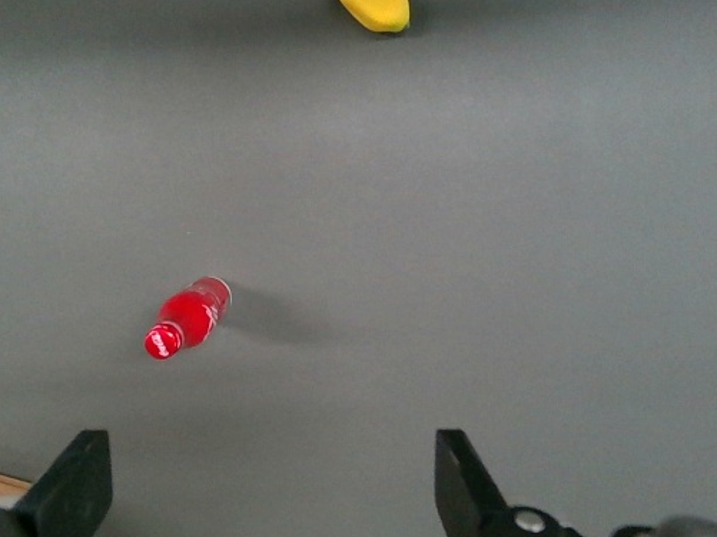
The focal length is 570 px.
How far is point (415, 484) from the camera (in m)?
0.657
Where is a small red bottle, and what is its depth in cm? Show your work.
Position in the image: (186, 320)
Endpoints: (168, 300), (205, 337)
Span in the image = sqrt((205 - 168)^2 + (337 - 300)^2) = 52 px
True span: about 4.9 cm
Distance from the camera = focal length * true span / span in the image = 570 * 4.9 / 52 = 53.7 cm
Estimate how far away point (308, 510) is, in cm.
66.1
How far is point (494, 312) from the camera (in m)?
0.620
